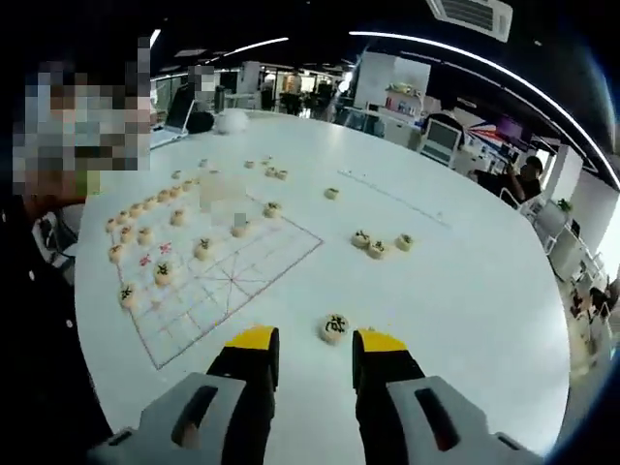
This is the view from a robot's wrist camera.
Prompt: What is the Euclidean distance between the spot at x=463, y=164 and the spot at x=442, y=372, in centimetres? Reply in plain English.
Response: The real-world distance between the spot at x=463, y=164 and the spot at x=442, y=372 is approximately 286.4 cm.

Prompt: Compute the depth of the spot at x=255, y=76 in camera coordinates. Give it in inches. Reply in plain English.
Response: The spot at x=255, y=76 is at a depth of 163.7 in.

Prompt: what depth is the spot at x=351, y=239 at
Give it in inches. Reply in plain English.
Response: From the viewpoint of this photo, the spot at x=351, y=239 is 11.0 in away.

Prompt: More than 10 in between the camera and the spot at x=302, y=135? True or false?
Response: true

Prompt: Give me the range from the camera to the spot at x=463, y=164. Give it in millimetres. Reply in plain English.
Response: The spot at x=463, y=164 lies at roughly 2069 mm from the camera.

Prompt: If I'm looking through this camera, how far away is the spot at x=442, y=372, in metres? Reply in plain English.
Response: The spot at x=442, y=372 has a depth from the camera of 0.139 m.

